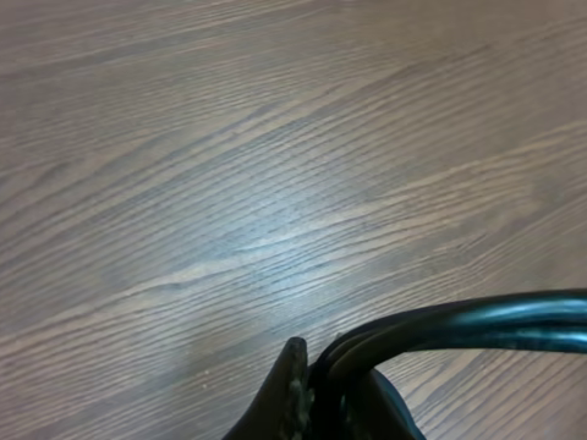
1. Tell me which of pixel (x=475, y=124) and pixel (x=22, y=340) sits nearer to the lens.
pixel (x=22, y=340)
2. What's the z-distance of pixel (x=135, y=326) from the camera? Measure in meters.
0.322 meters
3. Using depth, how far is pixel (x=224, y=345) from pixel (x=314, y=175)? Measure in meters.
0.166 meters
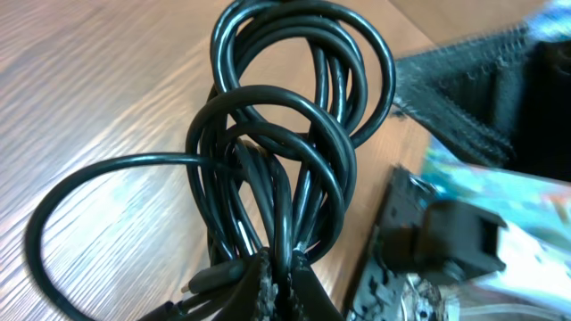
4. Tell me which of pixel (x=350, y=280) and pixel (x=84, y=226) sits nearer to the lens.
pixel (x=84, y=226)
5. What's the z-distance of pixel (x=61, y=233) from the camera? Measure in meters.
0.283 meters
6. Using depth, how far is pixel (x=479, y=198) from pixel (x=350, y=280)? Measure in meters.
0.895 meters
